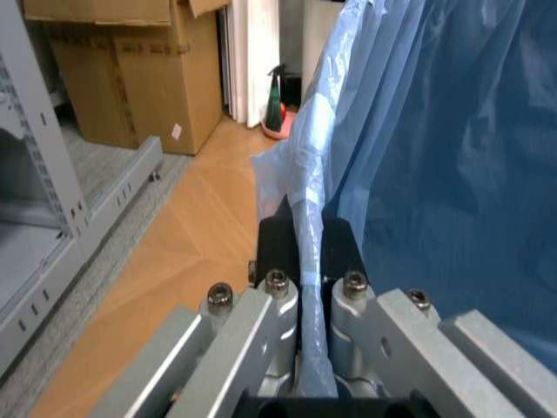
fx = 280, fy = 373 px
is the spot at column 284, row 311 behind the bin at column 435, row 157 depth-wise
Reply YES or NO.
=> NO.
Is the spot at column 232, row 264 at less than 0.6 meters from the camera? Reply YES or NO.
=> NO.
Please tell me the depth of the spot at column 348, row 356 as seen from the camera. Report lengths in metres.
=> Depth: 0.094 meters.
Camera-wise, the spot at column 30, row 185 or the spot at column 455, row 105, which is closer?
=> The spot at column 455, row 105 is in front.
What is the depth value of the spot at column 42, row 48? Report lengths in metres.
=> That's 1.216 meters.
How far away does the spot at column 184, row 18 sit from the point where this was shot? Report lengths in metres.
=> Somewhere near 0.976 meters.
